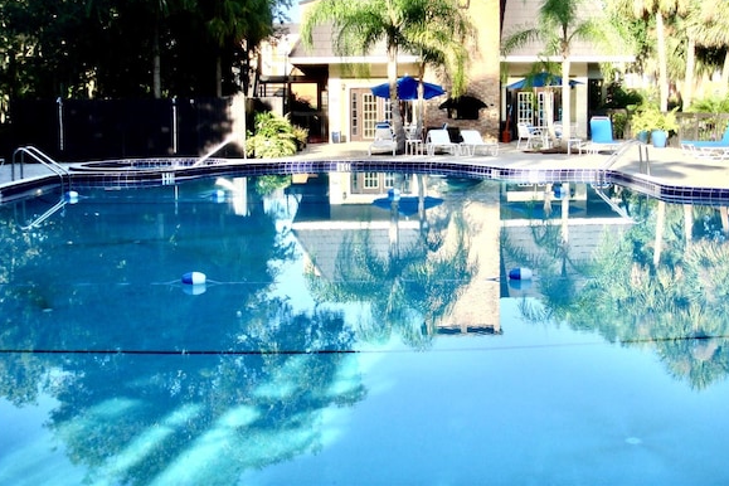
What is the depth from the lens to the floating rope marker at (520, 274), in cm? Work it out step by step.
Edges: (508, 274), (532, 273)
True span parallel to the image plane ≈ 23.0 cm
Span in pixels = √((532 - 508)² + (274 - 273)²) = 24 px
Focal length ≈ 860 px
Distance from the camera = focal length × true span / span in pixels = 860 × 23.0 / 24 = 824.2 cm
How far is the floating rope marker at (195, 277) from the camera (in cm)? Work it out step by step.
Edges: (181, 278), (206, 278)
True span parallel to the image plane ≈ 23.0 cm
Span in pixels = 206 - 181 = 25 px
Distance from the camera = focal length × true span / span in pixels = 860 × 23.0 / 25 = 791.2 cm
